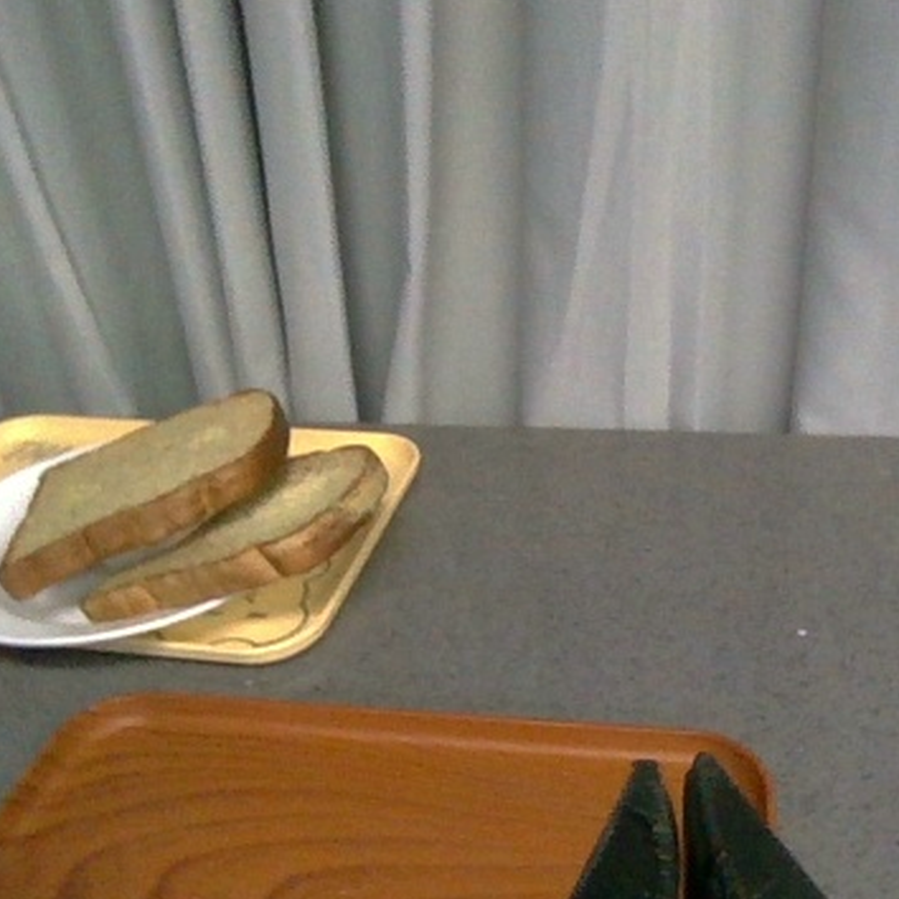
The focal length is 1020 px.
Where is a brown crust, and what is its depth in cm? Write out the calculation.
Position in the image: (242, 478)
Edges: (6, 588), (287, 436)
Size in the image = √((287 − 6)² + (588 − 436)²) = 319 px
Actual size ≈ 15.1 cm
Distance from the camera = focal length × actual size / size in the image = 1020 × 15.1 / 319 = 48.3 cm
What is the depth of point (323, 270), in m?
0.642
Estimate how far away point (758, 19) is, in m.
0.549
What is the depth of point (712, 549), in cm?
56.9
